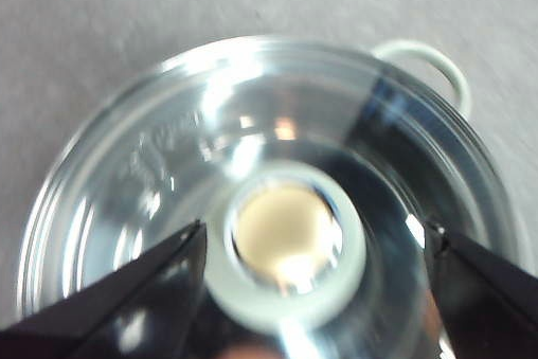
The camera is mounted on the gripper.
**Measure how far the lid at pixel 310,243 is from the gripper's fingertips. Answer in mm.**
54 millimeters.

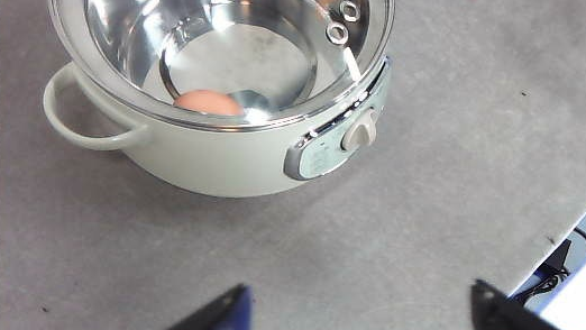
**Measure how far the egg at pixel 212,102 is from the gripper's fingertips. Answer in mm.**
281 millimeters.

